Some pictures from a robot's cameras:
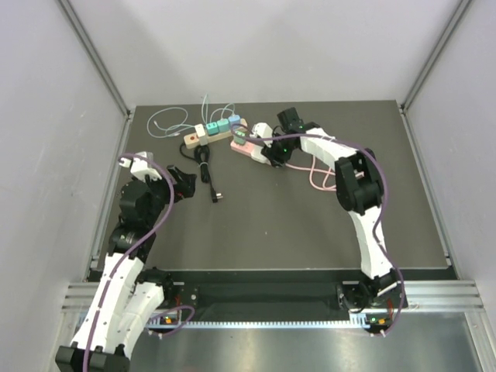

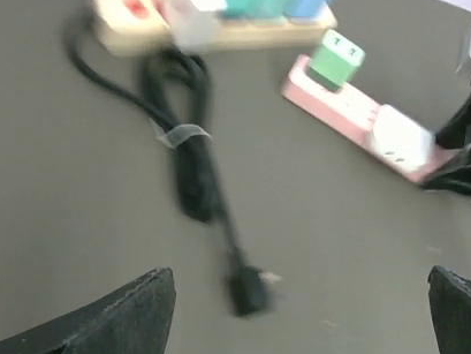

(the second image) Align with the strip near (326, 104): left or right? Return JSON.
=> {"value": "right"}
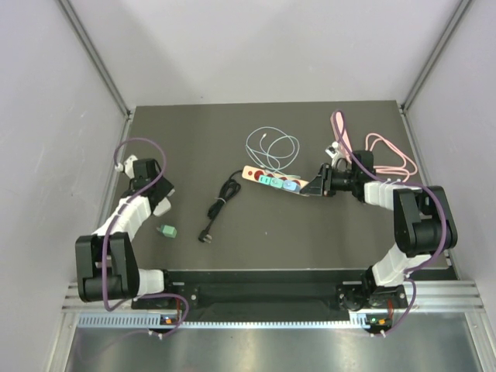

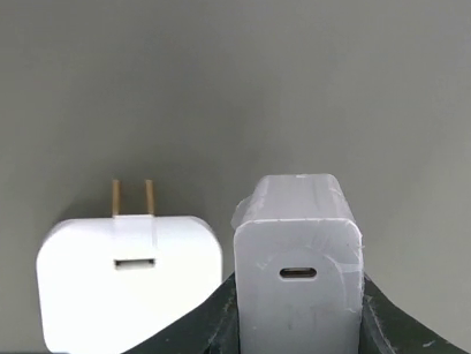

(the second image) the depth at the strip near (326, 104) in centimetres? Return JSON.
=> {"value_cm": 45.2}
